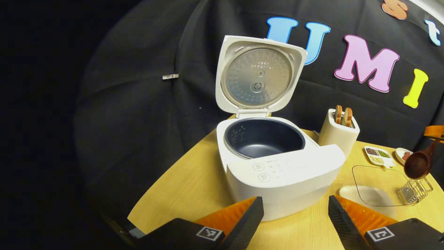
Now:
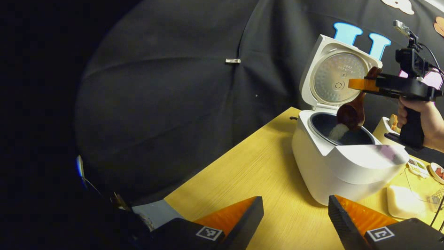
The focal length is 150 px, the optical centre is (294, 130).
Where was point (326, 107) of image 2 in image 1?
[251, 111]
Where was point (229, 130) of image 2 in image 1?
[181, 147]
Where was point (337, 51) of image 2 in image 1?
[245, 48]
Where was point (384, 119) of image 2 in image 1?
[330, 111]
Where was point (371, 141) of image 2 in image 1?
[301, 145]
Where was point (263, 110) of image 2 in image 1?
[211, 121]
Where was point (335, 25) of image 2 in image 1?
[269, 20]
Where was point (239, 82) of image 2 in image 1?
[181, 97]
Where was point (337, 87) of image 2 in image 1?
[257, 88]
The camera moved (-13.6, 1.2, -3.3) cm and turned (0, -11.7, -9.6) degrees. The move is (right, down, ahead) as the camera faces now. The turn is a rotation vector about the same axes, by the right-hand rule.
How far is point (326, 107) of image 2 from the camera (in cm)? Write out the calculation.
In image 1: (251, 111)
Lens distortion: too large to triangulate
Depth by eye ≈ 49.2 cm
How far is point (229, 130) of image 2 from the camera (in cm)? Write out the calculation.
In image 1: (181, 147)
Lens distortion: too large to triangulate
Depth by eye ≈ 93.0 cm
